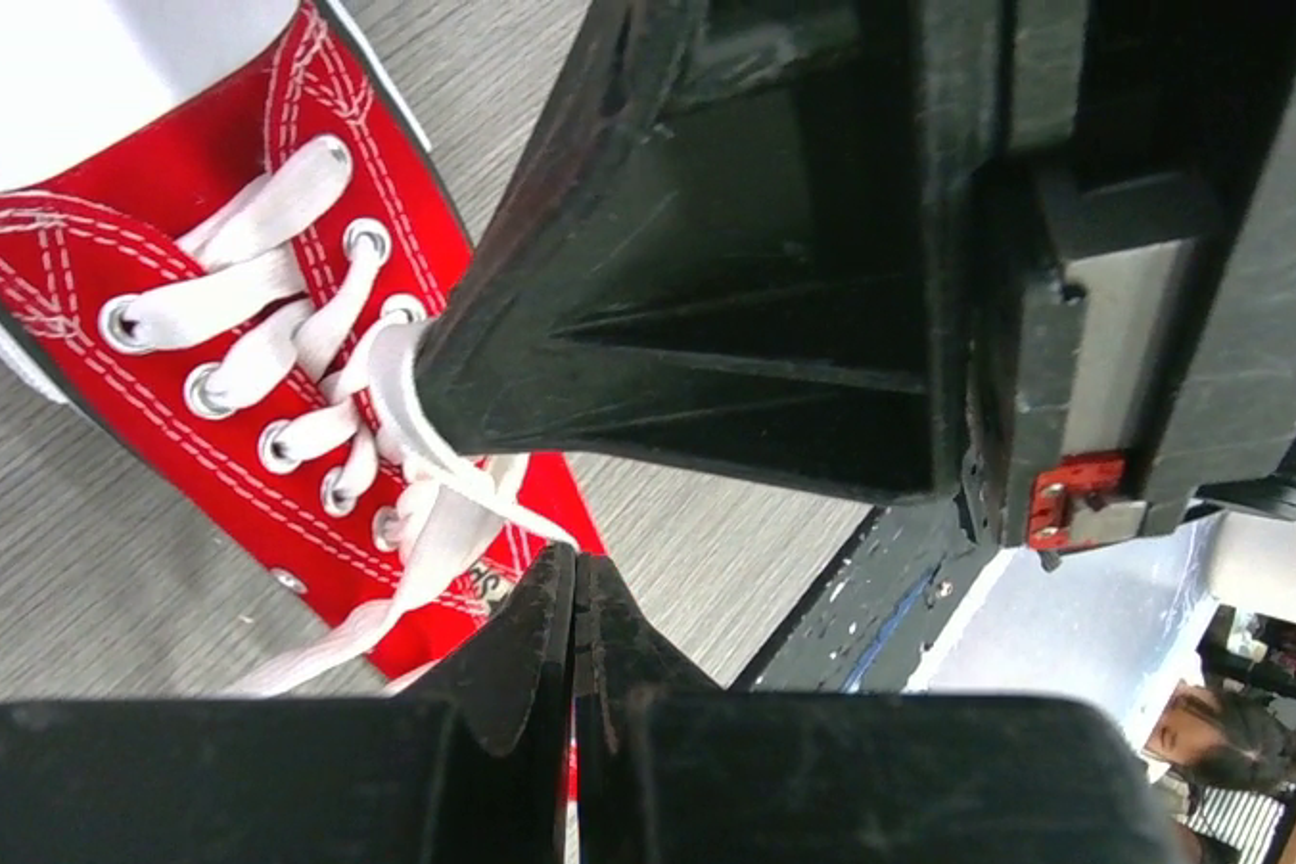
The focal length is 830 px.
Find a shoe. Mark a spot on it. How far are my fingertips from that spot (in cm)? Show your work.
Where the fingertips would meet: at (567, 563), depth ≈ 14.9 cm
Shoe: at (140, 163), depth ≈ 13.1 cm
Forward = object depth − fingertip depth = 13.1 − 14.9 = -1.8 cm
Right of the fingertips ≈ -6.8 cm
Down from the fingertips ≈ -6.6 cm
Distance = √(forward² + right² + down²) = √((-1.8)² + (-6.8)² + (-6.6)²) = 9.6 cm
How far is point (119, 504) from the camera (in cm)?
18.1
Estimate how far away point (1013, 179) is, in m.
0.061
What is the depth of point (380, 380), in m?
0.125
